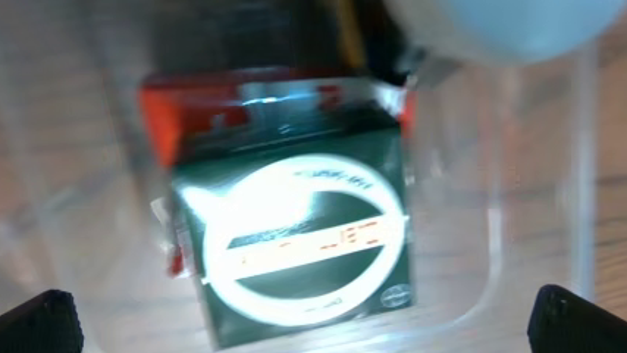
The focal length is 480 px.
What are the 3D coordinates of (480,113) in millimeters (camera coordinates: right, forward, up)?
(70, 201, 26)

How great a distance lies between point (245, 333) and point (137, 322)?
8.5 centimetres

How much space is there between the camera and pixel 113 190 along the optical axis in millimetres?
192

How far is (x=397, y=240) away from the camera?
14.9 centimetres

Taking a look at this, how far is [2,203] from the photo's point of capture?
18.8cm

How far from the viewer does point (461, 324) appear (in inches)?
9.21

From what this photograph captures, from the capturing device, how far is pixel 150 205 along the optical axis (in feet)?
0.64

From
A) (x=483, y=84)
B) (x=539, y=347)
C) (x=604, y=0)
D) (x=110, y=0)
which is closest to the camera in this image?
(x=604, y=0)

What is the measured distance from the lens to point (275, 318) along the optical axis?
0.496 feet

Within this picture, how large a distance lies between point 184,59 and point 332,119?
69 millimetres

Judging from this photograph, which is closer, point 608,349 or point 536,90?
point 608,349

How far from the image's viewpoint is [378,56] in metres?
0.15

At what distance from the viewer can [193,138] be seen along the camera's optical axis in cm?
14.4

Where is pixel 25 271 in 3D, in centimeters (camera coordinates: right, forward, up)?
(-12.2, 19.9, -4.0)

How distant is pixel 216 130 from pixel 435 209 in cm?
11.1

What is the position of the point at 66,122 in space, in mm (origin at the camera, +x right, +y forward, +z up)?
(-97, 181, 21)

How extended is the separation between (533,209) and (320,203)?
123 mm

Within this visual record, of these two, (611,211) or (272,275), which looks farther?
(611,211)

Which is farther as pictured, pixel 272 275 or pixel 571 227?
pixel 571 227

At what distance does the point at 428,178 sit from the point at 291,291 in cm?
8.8

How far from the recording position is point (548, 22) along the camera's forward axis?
6.1 centimetres

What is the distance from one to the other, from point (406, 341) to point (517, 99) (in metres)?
0.12

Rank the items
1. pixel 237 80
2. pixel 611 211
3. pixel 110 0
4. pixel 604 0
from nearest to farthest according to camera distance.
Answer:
1. pixel 604 0
2. pixel 237 80
3. pixel 110 0
4. pixel 611 211
